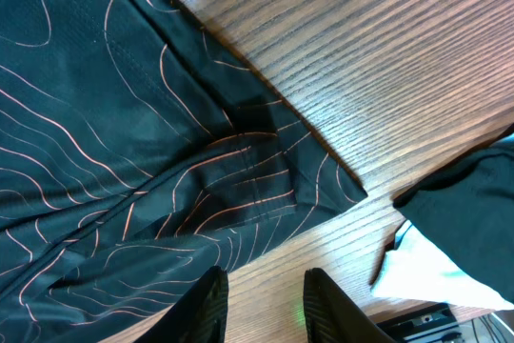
Input: Please say whether the fabric near 141,177 lies to the right of the robot's hand.
Options: Yes | No
Output: No
Input: What's the straight-line gap from fingertip to the cloth near 416,265?
Options: 0.192 m | 0.310 m
Output: 0.192 m
Input: What is the depth value of the fabric near 141,177?
Options: 0.290 m | 0.167 m
Output: 0.167 m
